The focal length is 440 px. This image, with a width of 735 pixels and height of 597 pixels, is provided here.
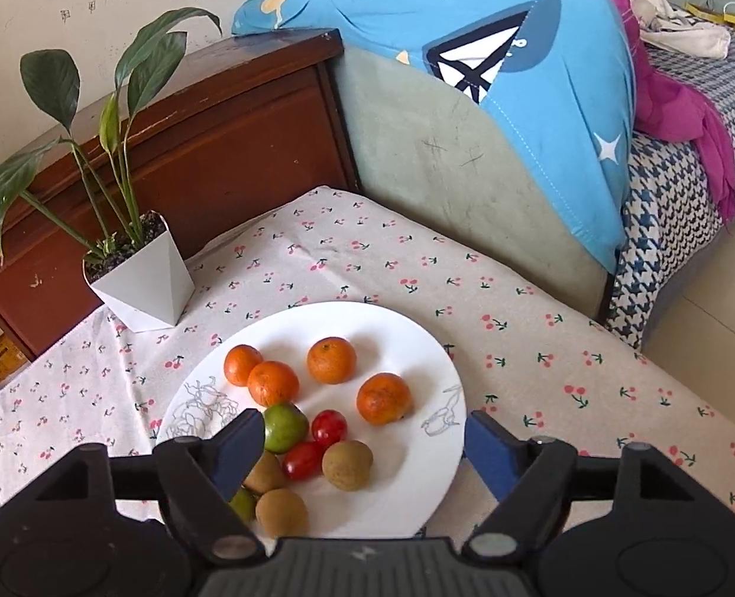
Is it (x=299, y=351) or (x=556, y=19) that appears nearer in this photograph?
(x=556, y=19)

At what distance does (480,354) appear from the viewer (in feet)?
0.91

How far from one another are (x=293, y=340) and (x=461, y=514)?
6.77 inches

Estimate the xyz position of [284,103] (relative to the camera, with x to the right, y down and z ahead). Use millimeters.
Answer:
(-88, -209, 433)

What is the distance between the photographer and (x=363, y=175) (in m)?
0.53

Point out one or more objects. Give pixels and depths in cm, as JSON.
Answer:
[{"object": "plate", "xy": [417, 484], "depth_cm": 21.4}, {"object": "fruits", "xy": [384, 399], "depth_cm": 23.7}]

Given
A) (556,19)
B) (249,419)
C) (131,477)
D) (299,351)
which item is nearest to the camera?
(131,477)

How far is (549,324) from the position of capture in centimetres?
28.0

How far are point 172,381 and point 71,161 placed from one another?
0.22 metres

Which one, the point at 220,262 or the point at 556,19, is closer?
the point at 556,19

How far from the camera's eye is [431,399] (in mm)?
251

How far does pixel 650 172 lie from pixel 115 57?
2.652 feet

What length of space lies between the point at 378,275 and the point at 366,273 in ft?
0.04

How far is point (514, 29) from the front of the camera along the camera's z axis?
24.0 cm

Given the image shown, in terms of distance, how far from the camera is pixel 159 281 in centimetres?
35.8

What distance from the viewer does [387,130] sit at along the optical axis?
1.439ft

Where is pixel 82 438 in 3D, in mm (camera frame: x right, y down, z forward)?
(-238, 115, 299)

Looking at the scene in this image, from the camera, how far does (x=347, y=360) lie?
10.77 inches
